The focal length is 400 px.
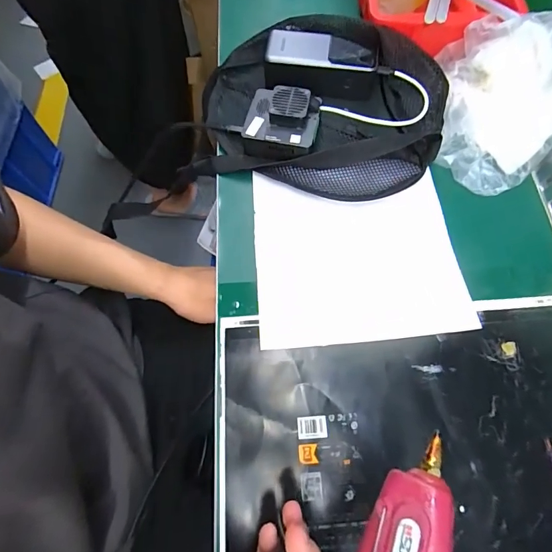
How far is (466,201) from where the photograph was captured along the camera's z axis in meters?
0.448

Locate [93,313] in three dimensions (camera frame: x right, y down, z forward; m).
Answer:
(-0.208, 0.038, 0.474)

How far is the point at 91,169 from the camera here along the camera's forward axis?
4.472 ft

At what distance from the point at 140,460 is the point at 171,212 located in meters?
0.906

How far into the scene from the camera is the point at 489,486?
33.9 cm

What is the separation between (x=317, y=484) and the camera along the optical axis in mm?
344

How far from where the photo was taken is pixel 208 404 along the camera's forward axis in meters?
0.544

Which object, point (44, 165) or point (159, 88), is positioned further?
point (44, 165)

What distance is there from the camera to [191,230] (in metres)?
1.263

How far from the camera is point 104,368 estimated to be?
43.9cm

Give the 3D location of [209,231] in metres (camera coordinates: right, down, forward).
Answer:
(-0.139, -0.101, 0.846)

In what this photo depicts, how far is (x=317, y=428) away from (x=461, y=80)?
40.5 centimetres

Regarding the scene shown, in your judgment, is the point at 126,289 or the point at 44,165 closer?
the point at 126,289

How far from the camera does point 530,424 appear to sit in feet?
1.151

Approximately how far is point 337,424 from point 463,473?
0.106 m

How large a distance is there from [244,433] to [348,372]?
101 mm

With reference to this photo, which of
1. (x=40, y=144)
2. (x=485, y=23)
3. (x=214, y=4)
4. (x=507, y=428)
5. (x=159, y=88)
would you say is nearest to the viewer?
(x=507, y=428)

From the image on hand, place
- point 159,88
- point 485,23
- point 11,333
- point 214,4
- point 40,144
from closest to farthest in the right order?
point 11,333 < point 485,23 < point 214,4 < point 159,88 < point 40,144

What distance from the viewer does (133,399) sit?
1.490ft

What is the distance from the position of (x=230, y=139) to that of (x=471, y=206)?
0.936 ft

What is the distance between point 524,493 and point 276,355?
220 millimetres

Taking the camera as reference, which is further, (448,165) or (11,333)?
(448,165)

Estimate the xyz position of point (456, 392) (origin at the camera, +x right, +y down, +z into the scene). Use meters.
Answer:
(0.157, 0.097, 0.362)
